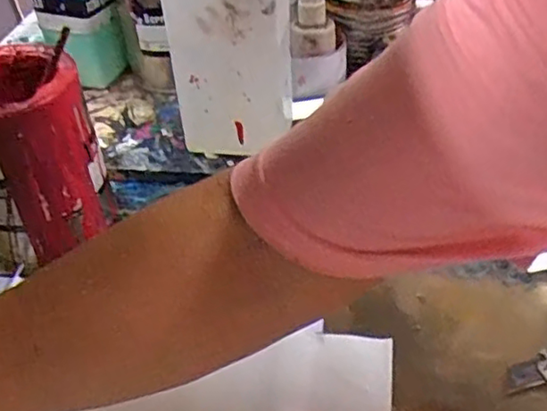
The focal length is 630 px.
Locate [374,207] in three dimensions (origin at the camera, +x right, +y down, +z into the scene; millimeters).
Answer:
(45, 1, 283)

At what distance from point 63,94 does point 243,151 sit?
18.5 centimetres

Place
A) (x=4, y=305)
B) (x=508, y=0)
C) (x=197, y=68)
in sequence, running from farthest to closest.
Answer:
(x=197, y=68) > (x=4, y=305) > (x=508, y=0)

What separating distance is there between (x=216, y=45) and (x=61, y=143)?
0.146m

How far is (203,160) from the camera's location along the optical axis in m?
0.595

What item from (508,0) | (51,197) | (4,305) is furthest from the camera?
(51,197)

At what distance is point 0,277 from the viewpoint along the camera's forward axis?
50.0cm

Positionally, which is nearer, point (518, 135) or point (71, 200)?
point (518, 135)

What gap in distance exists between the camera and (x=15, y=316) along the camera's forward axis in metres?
0.316

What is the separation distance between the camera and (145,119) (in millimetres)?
646

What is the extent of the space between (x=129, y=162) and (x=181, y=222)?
0.305 metres

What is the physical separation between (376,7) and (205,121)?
0.228 metres

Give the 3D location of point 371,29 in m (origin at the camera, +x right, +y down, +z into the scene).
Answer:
(0.102, -0.183, 0.659)

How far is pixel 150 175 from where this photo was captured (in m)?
0.591

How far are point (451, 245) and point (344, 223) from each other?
53 millimetres

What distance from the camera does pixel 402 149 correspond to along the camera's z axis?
0.270 metres

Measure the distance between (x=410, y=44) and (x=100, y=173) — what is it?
32.7cm

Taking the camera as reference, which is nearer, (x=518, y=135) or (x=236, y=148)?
(x=518, y=135)

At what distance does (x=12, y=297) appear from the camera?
32.6 cm

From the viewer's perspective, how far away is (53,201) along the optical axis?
48.1 centimetres

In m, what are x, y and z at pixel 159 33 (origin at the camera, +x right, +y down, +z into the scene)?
(-0.115, -0.173, 0.637)

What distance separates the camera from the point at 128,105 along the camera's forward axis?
0.666 metres

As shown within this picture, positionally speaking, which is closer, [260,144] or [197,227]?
[197,227]
